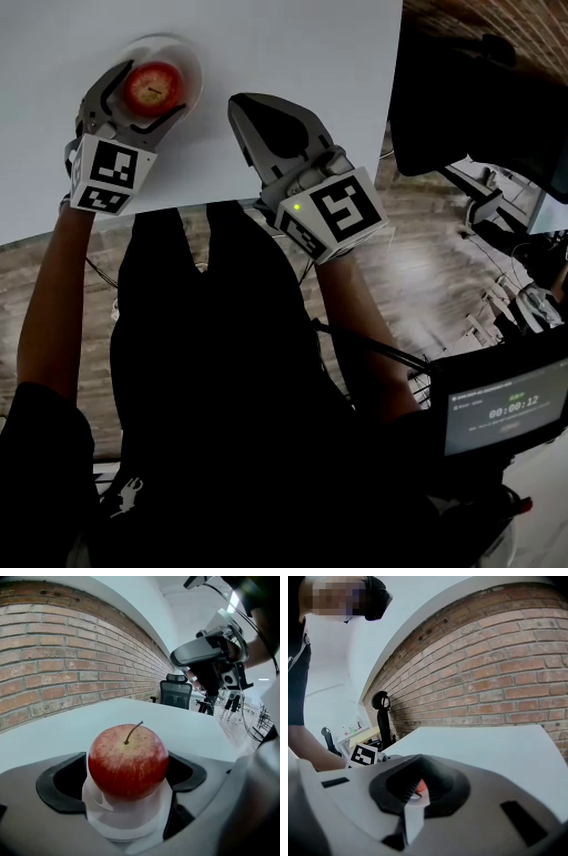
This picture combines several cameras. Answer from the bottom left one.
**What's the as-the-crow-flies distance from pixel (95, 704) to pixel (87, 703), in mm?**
The Euclidean distance from pixel (95, 704) to pixel (87, 703) measures 44 millimeters.

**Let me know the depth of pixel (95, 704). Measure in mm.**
Pixel (95, 704) has a depth from the camera of 414 millimeters.

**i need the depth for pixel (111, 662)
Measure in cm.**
In this image, the depth of pixel (111, 662) is roughly 45.1 centimeters.

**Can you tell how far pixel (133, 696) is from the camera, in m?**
Seen from the camera, pixel (133, 696) lies at a depth of 0.761 meters.

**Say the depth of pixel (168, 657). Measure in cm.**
Pixel (168, 657) is at a depth of 147.6 centimeters.

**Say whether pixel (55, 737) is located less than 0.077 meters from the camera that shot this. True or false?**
False

